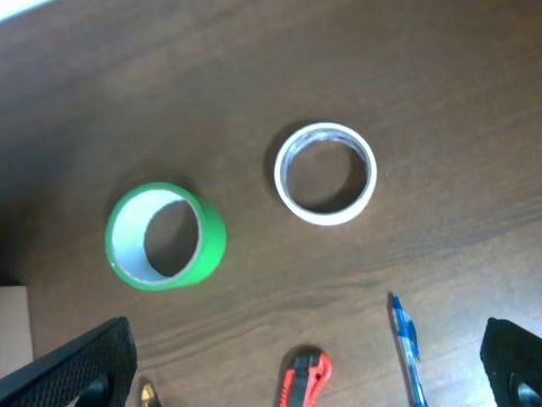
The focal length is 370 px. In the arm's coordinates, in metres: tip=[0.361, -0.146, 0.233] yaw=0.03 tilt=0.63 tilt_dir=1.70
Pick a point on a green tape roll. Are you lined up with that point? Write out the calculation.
Green tape roll: pixel (150, 197)
Spot straight below the gripper: (332, 292)
Gap right in the picture ≈ -0.162 m
Gap up in the picture ≈ 0.083 m
Picture right, in the arm's axes = (cos(yaw), sin(yaw)) = (cos(0.03), sin(0.03)) = (1.000, 0.030)
Picture up, in the arm's axes = (-sin(yaw), cos(yaw)) = (-0.030, 1.000)
Move = gap right × picture right + gap up × picture up = -0.162 × (1.000, 0.030) + 0.083 × (-0.030, 1.000) = (-0.164, 0.078) m
Target = tip + move = (0.361, -0.146) + (-0.164, 0.078) = (0.197, -0.068) m
Distance to move = √((-0.164)² + 0.078²) = 0.182 m
Lined up (within 0.02 m)? 0.182 ≥ 0.02, so no
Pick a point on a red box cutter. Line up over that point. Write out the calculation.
Red box cutter: pixel (308, 372)
Spot straight below the gripper: (332, 292)
Gap right in the picture ≈ -0.020 m
Gap up in the picture ≈ -0.065 m
Picture right, in the arm's axes = (cos(yaw), sin(yaw)) = (cos(0.03), sin(0.03)) = (1.000, 0.030)
Picture up, in the arm's axes = (-sin(yaw), cos(yaw)) = (-0.030, 1.000)
Move = gap right × picture right + gap up × picture up = -0.020 × (1.000, 0.030) + (-0.065) × (-0.030, 1.000) = (-0.018, -0.066) m
Target = tip + move = (0.361, -0.146) + (-0.018, -0.066) = (0.343, -0.212) m
Distance to move = √((-0.018)² + (-0.066)²) = 0.068 m
Lined up to begin with (within 0.02 m)? 0.068 ≥ 0.02, so no
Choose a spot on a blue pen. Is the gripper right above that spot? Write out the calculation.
Blue pen: pixel (403, 321)
Spot straight below the gripper: (332, 292)
Gap right in the picture ≈ 0.061 m
Gap up in the picture ≈ -0.023 m
Picture right, in the arm's axes = (cos(yaw), sin(yaw)) = (cos(0.03), sin(0.03)) = (1.000, 0.030)
Picture up, in the arm's axes = (-sin(yaw), cos(yaw)) = (-0.030, 1.000)
Move = gap right × picture right + gap up × picture up = 0.061 × (1.000, 0.030) + (-0.023) × (-0.030, 1.000) = (0.062, -0.021) m
Target = tip + move = (0.361, -0.146) + (0.062, -0.021) = (0.423, -0.167) m
Distance to move = √(0.062² + (-0.021)²) = 0.065 m
Lined up (within 0.02 m)? 0.065 ≥ 0.02, so no
